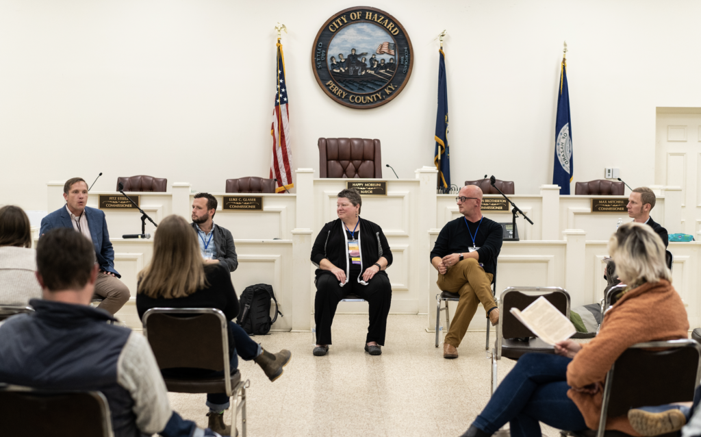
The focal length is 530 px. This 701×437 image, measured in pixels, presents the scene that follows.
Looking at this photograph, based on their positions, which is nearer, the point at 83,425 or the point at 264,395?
the point at 83,425

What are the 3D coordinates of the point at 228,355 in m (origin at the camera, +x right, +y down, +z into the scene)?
(-0.48, 0.53, 2.08)

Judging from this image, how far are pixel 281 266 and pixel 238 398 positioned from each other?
1.63m

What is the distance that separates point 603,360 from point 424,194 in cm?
367

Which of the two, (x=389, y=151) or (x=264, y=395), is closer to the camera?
(x=264, y=395)

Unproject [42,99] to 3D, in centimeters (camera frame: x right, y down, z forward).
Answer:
(-431, -166, 745)

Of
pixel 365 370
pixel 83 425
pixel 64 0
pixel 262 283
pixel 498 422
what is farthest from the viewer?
pixel 64 0

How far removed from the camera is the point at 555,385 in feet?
6.03

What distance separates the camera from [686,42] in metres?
7.60

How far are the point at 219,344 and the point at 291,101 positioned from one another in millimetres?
6028

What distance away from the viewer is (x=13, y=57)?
7414 millimetres

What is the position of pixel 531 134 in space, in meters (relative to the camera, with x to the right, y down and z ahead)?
(2.62, -1.21, 7.73)

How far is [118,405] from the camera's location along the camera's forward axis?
126cm

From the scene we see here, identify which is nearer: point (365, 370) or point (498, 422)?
point (498, 422)

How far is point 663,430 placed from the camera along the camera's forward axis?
4.94 feet

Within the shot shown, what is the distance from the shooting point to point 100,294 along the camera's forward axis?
3.53 meters

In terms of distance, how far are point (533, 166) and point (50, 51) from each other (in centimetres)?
703

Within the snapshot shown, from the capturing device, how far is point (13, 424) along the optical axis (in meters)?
1.19

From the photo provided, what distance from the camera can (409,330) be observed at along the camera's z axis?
452cm

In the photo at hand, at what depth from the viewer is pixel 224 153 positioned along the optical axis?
763 centimetres

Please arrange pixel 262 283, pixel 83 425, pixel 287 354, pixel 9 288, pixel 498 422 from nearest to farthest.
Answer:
pixel 83 425 < pixel 498 422 < pixel 9 288 < pixel 287 354 < pixel 262 283

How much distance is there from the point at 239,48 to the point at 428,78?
107 inches

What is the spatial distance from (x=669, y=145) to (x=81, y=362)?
8656 millimetres
